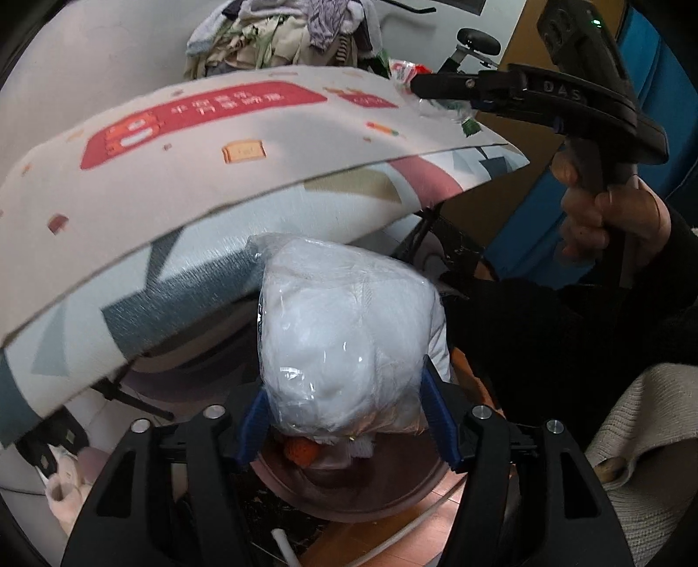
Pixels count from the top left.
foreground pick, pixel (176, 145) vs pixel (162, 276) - pixel (162, 276)
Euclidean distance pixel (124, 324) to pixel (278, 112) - 305 mm
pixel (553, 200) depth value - 643 mm
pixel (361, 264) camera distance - 123 mm
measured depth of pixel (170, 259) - 142 mm
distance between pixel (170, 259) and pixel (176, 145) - 164 mm
